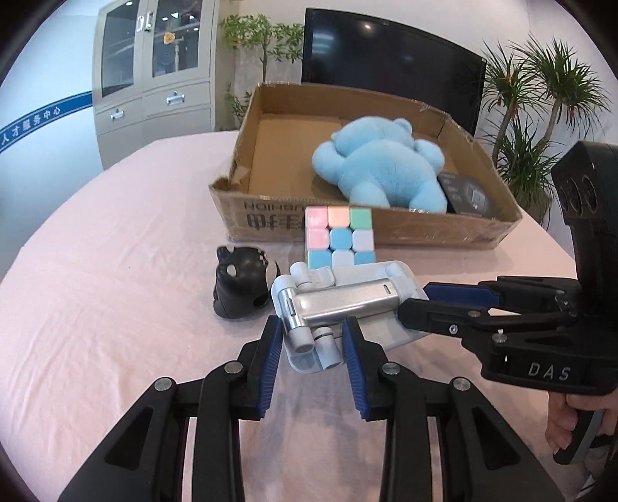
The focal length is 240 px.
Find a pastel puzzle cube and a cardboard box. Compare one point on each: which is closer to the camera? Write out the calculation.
Pastel puzzle cube: at (338, 232), depth ≈ 19.0 cm
Cardboard box: at (260, 204), depth ≈ 21.2 cm
Depths: 19.0 < 21.2
Closer to the camera: pastel puzzle cube
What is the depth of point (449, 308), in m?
0.108
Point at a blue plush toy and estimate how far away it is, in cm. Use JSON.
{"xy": [374, 159], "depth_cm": 25.2}
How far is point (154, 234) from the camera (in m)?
0.280
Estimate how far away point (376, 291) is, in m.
0.136
